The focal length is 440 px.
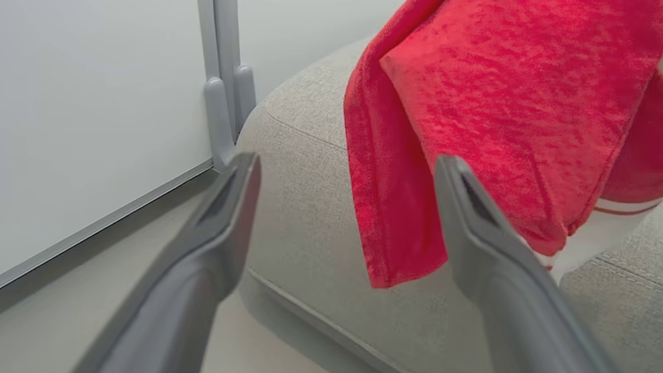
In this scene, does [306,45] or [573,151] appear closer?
[573,151]

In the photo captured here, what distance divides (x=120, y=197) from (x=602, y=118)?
2.293 ft

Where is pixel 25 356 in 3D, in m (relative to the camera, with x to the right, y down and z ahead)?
(-0.406, 0.226, 0.583)

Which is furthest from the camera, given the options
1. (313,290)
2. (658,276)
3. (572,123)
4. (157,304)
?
(313,290)

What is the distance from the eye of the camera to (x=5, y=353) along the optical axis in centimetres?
58.3

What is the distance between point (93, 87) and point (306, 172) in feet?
1.157

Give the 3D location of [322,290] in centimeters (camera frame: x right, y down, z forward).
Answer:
(-1.0, 11.5, 49.3)

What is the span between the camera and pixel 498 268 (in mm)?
77

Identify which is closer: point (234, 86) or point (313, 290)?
point (313, 290)

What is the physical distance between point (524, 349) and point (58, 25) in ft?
2.017

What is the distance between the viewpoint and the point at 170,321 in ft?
0.220

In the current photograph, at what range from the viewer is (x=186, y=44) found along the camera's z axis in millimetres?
672

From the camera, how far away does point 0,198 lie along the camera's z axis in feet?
1.786

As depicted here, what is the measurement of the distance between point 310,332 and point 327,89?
1.168 feet

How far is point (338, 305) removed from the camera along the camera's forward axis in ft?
1.601

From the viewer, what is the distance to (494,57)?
161mm

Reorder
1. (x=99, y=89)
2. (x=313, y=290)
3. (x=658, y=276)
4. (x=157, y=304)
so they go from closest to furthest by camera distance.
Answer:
1. (x=157, y=304)
2. (x=658, y=276)
3. (x=313, y=290)
4. (x=99, y=89)

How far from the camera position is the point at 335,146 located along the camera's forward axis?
0.433 meters

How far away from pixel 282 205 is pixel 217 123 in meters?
0.373

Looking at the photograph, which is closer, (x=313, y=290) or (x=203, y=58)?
(x=313, y=290)

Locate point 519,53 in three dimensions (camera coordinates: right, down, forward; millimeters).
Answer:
(71, -50, 159)

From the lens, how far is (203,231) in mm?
83
